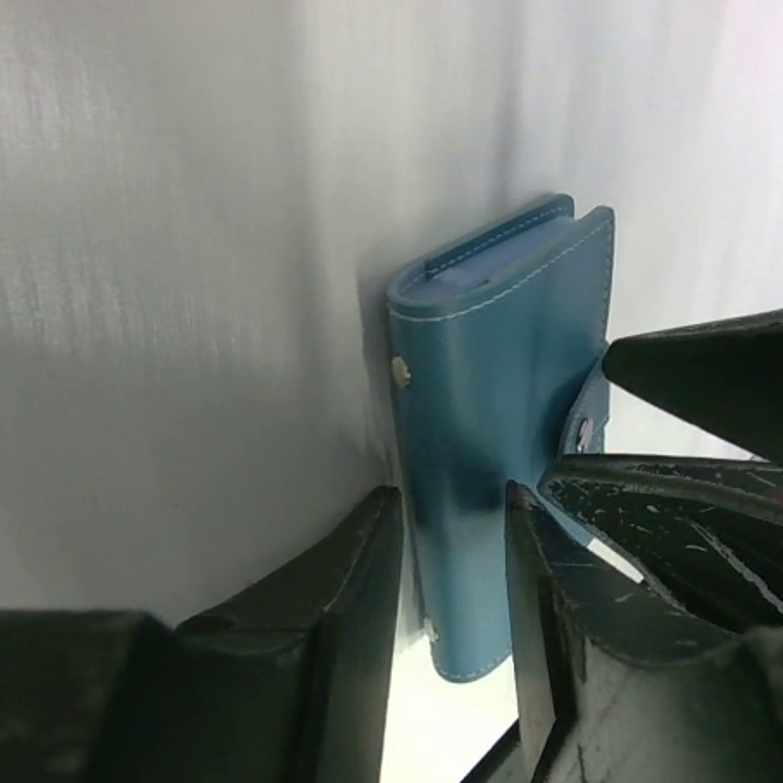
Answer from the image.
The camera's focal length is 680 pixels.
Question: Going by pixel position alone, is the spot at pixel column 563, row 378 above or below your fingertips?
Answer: Above.

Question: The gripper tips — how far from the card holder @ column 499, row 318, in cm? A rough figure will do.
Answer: 4 cm.

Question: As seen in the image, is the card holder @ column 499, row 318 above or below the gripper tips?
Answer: Above.

